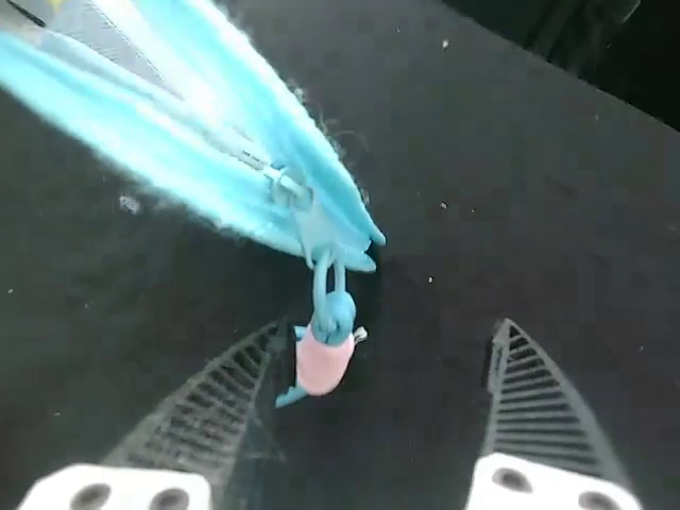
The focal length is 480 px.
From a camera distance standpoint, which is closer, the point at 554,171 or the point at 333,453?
the point at 333,453

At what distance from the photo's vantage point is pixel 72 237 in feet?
0.835

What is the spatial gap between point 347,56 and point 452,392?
249 mm

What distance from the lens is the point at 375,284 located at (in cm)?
25.9

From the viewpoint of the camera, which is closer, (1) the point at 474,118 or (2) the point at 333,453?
(2) the point at 333,453

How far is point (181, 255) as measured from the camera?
0.836ft

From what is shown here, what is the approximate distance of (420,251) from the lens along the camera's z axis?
0.274 metres

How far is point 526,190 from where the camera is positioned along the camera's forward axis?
30.5 cm

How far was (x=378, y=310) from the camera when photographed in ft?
0.825

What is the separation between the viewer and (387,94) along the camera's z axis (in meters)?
0.339

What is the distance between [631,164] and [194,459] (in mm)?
343

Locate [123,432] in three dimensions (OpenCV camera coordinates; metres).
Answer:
(-0.090, 0.079, 0.208)

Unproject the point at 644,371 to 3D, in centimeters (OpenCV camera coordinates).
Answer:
(15.9, 6.3, 24.8)

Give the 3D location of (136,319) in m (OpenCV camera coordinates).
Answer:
(-0.096, 0.035, 0.235)

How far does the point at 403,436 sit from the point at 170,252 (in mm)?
149

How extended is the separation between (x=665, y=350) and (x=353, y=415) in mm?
172

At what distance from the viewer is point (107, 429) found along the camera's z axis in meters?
0.208

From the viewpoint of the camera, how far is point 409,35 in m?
0.377

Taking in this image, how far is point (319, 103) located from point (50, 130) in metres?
0.167

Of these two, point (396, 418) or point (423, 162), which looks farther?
point (423, 162)

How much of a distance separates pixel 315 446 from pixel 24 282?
0.164m
